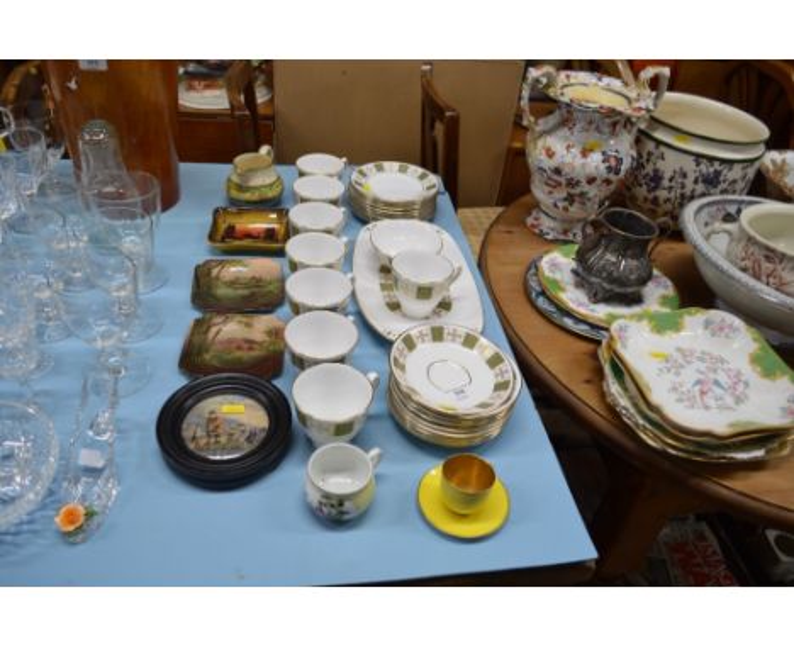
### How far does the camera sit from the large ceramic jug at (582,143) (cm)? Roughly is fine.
around 134 centimeters

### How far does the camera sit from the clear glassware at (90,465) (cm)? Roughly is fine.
around 103 centimeters

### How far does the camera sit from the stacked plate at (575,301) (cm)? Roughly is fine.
around 127 centimeters

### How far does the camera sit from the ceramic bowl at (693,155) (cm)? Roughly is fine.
around 133 centimeters

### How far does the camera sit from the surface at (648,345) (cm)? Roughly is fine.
around 119 centimeters

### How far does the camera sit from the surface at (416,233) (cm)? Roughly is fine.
around 142 centimeters

